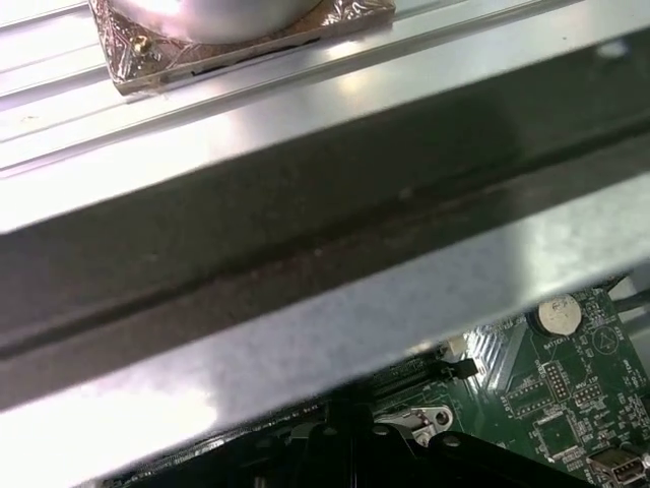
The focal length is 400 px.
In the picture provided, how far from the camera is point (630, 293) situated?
20.5cm

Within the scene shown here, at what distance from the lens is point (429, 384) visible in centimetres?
17.6

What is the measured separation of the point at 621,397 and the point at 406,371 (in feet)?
0.327

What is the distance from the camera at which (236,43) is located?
0.708ft

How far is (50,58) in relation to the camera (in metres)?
0.213

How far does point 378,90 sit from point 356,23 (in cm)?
3.9

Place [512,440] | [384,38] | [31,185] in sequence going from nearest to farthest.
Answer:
[512,440]
[31,185]
[384,38]

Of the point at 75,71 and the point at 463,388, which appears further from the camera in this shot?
the point at 75,71

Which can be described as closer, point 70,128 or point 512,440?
point 512,440

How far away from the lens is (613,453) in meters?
0.172

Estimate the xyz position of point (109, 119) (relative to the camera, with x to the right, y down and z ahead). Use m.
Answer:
(-0.112, -0.067, 0.207)

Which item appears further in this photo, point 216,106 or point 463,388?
point 216,106

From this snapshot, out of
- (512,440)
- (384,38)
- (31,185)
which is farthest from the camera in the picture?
(384,38)

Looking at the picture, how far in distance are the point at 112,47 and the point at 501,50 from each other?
0.212 meters

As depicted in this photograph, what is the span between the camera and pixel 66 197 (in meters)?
0.199

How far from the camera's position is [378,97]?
0.710ft

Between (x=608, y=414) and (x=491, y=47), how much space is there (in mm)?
196

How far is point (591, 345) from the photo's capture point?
184 mm

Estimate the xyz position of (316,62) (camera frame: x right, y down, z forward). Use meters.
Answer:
(-0.005, -0.102, 0.220)

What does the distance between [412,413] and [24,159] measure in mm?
222

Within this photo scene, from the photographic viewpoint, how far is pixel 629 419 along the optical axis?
17.9cm

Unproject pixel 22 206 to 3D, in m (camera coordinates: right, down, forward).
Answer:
(-0.149, -0.021, 0.196)
